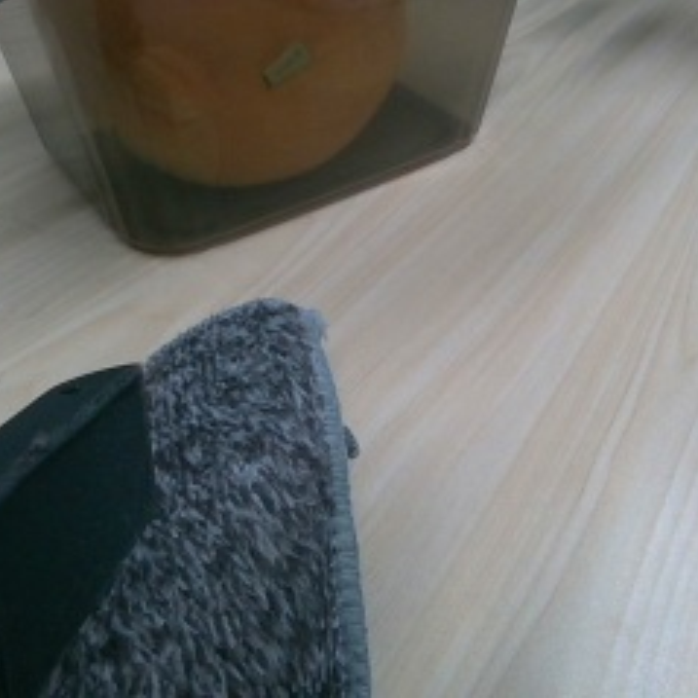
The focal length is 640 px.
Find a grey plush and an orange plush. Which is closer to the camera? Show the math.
Grey plush: at (226, 617), depth ≈ 11.6 cm
Orange plush: at (235, 86), depth ≈ 22.4 cm
Comparison: 11.6 < 22.4
Closer: grey plush
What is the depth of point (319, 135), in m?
0.263
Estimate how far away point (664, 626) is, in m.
0.170
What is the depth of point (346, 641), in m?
0.128
